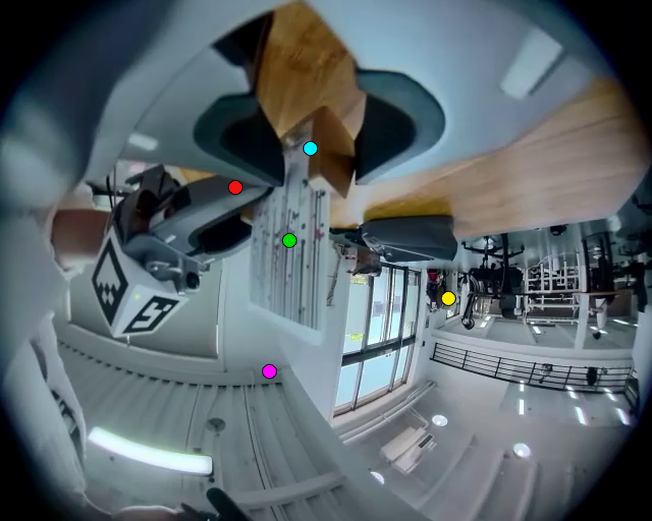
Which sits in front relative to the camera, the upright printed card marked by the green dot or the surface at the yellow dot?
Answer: That would be the upright printed card marked by the green dot.
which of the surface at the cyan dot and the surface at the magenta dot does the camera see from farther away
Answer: The surface at the magenta dot sits farther back.
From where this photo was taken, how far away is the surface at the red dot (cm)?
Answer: It's 9.0 cm away.
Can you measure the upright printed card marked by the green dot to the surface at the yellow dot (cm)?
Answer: They're about 582.5 cm apart.
